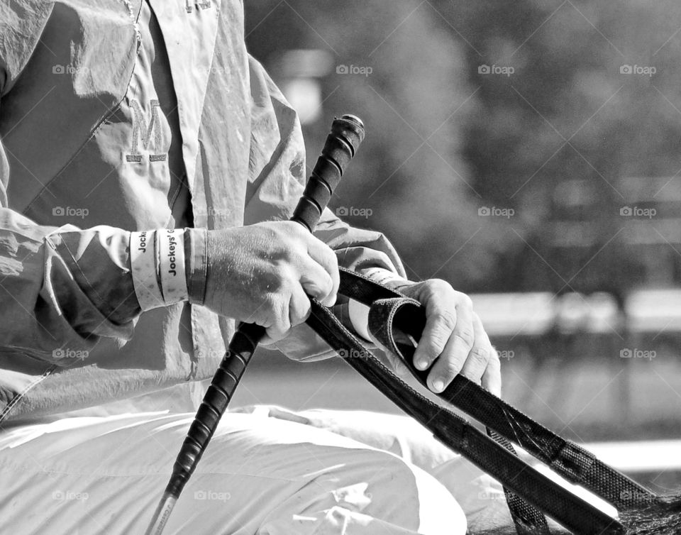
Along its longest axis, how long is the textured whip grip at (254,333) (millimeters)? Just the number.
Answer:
333
